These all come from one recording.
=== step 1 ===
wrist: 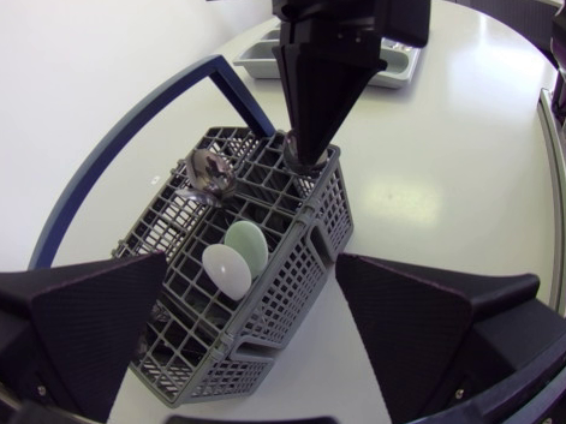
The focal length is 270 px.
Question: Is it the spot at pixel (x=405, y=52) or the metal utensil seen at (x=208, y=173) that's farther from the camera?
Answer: spot at pixel (x=405, y=52)

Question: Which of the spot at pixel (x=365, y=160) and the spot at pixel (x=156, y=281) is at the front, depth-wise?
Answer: spot at pixel (x=156, y=281)

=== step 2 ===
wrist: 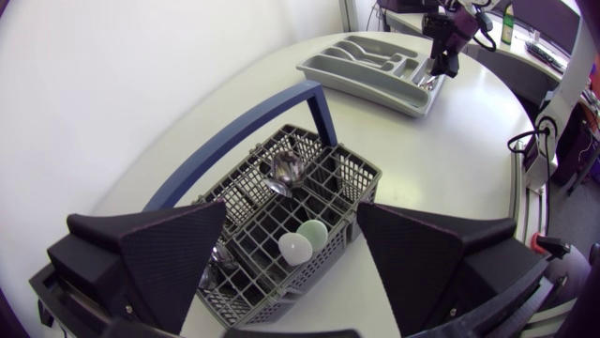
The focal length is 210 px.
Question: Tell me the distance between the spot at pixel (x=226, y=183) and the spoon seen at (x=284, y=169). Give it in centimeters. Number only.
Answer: 8.7

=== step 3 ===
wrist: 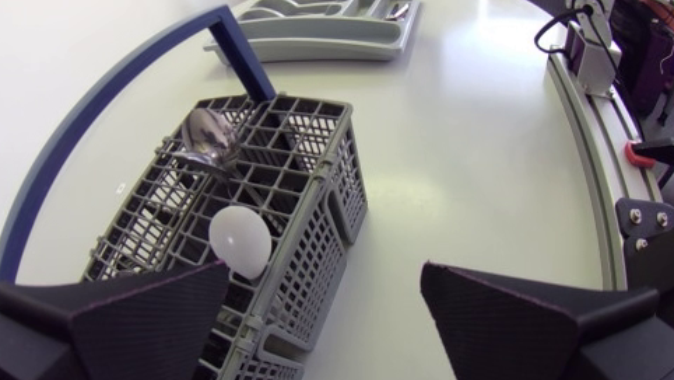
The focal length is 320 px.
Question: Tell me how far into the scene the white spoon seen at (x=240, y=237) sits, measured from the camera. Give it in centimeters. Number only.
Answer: 13.1

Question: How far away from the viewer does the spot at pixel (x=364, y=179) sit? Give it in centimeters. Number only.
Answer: 32.4

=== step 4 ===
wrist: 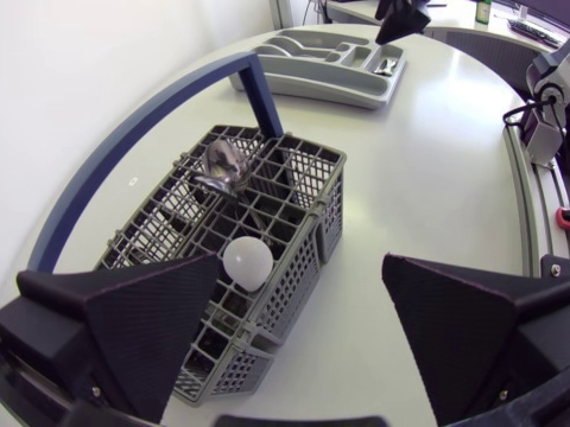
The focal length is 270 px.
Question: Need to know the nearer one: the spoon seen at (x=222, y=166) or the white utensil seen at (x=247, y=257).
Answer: white utensil

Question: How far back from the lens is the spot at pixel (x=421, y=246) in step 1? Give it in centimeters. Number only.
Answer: 25.1

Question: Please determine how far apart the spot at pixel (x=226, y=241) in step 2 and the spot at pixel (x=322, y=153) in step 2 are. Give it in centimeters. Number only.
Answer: 14.2

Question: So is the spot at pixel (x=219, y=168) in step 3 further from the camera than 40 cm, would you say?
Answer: no

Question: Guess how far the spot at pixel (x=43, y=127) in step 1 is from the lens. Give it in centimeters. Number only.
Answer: 43.6

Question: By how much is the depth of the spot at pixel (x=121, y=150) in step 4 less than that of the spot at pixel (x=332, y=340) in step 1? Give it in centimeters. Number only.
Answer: 12.2

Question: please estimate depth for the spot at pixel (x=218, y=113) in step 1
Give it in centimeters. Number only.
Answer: 51.0

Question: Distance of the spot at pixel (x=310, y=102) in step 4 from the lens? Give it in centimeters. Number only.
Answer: 47.1

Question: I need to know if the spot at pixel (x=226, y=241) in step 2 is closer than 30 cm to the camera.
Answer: yes

